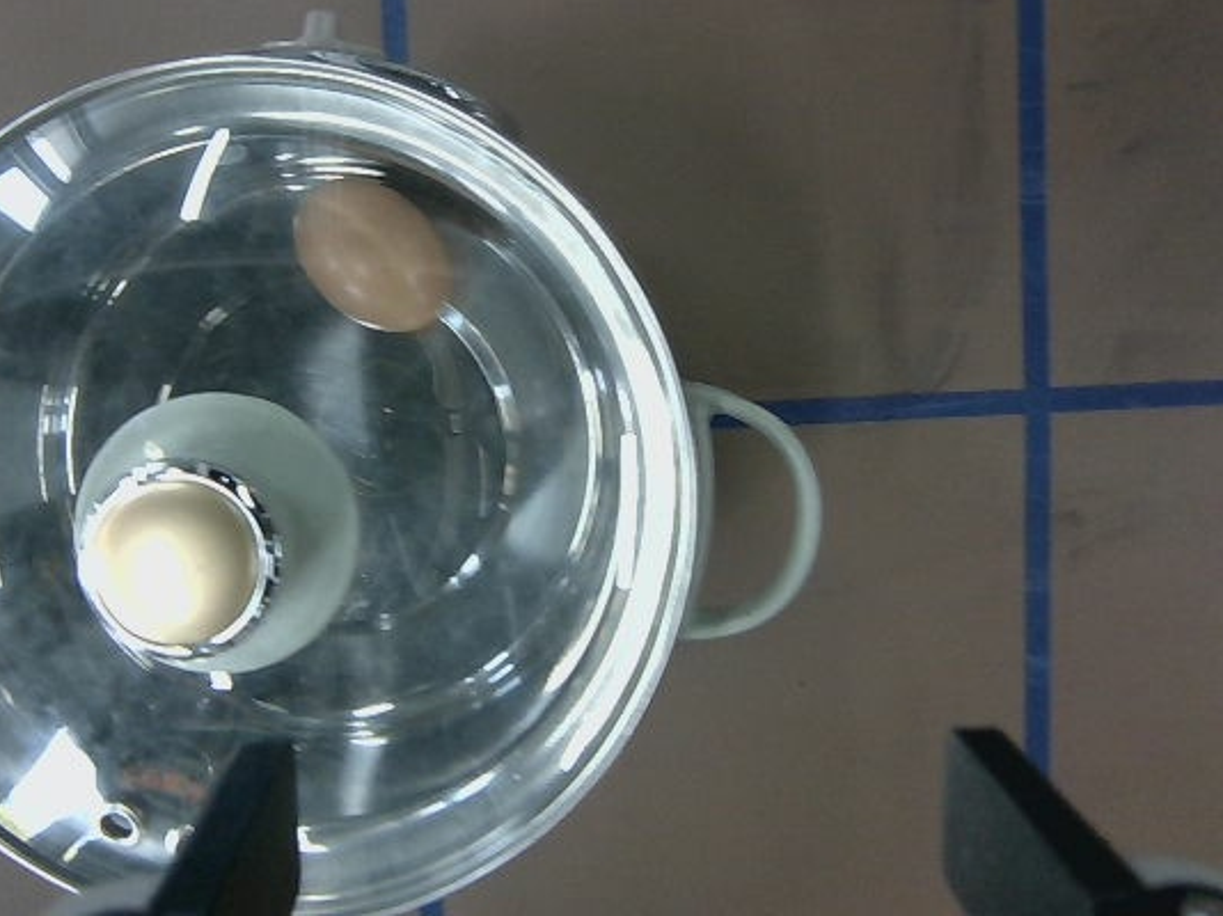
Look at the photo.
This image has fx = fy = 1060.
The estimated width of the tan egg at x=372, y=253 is 0.051 metres.
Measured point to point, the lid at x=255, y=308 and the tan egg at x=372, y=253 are 0.052 metres apart.
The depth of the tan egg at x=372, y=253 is 0.320 metres.
